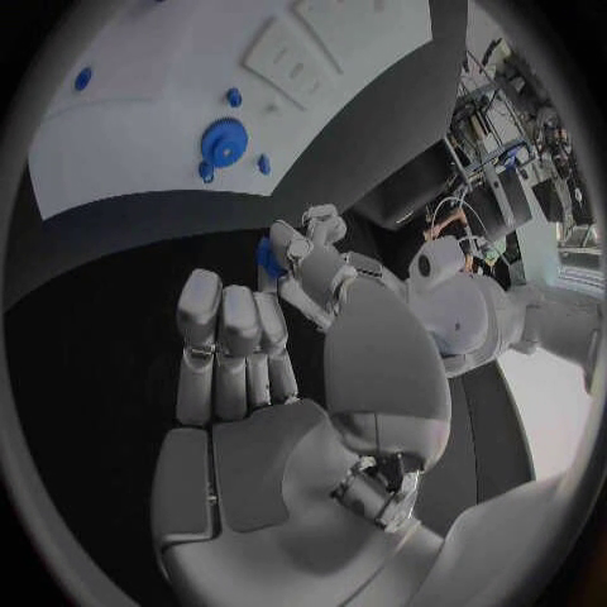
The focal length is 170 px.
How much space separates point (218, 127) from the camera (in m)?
0.137

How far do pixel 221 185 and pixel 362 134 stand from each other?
0.285 m

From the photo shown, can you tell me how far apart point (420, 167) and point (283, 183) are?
1233 millimetres

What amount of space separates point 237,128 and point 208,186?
0.095 m

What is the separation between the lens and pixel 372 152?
0.348 m

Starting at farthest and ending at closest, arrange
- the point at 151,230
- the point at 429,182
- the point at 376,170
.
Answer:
1. the point at 429,182
2. the point at 376,170
3. the point at 151,230

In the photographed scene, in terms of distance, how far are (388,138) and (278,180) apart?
11.41 inches

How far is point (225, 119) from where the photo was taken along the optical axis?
0.457ft

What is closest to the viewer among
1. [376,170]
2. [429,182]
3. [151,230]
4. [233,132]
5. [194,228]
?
[233,132]

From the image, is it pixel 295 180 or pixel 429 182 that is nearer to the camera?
pixel 295 180

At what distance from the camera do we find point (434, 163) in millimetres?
833

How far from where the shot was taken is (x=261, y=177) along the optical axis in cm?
26.6

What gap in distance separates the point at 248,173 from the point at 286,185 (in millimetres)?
112

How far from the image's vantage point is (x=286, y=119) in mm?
181

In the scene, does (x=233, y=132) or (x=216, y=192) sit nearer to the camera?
(x=233, y=132)

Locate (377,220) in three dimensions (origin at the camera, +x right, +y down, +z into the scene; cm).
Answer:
(65.1, -53.9, 125.9)

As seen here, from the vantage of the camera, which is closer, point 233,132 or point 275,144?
point 233,132

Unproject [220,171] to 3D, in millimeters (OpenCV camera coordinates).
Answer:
(-113, -152, 205)

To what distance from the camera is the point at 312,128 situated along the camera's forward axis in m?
0.215

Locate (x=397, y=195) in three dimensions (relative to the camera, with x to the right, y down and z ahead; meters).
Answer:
(0.783, -0.676, 1.115)

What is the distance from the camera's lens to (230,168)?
8.35 inches

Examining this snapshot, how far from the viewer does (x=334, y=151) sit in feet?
0.966

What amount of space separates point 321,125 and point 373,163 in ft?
0.901
